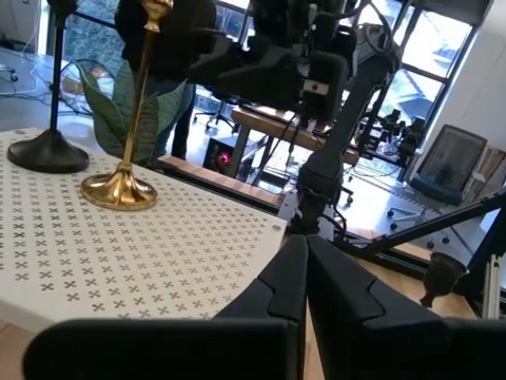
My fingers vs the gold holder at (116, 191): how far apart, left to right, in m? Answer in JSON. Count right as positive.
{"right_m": -0.157}
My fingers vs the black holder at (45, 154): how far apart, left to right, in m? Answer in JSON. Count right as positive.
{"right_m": -0.230}
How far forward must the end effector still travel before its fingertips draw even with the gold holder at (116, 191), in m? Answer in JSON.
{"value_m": 0.197}
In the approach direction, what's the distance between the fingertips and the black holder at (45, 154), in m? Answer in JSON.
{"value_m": 0.217}
